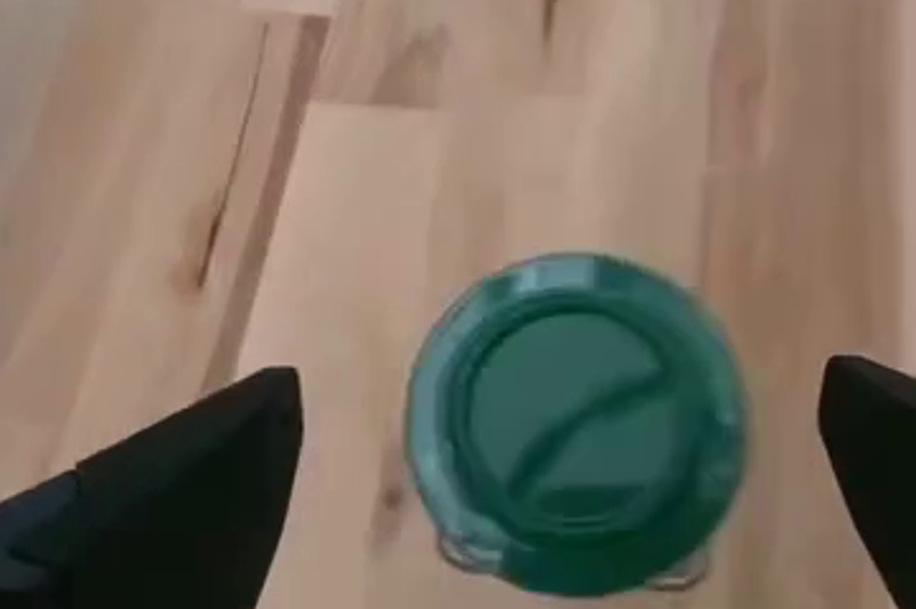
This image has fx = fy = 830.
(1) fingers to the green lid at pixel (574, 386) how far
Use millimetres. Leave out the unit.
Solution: 5
